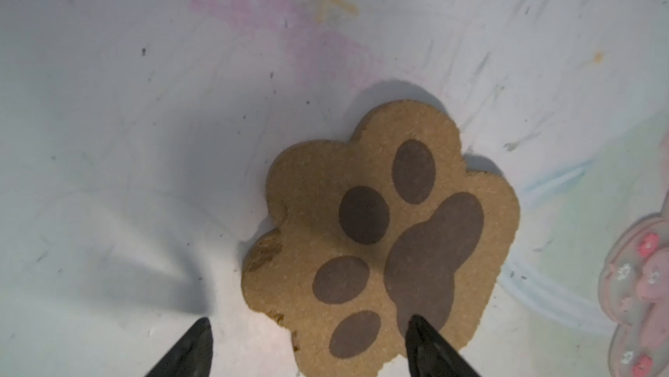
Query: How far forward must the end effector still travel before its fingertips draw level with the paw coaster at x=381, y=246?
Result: 2.3 cm.
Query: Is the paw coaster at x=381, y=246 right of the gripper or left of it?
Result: It's right for the paw coaster at x=381, y=246.
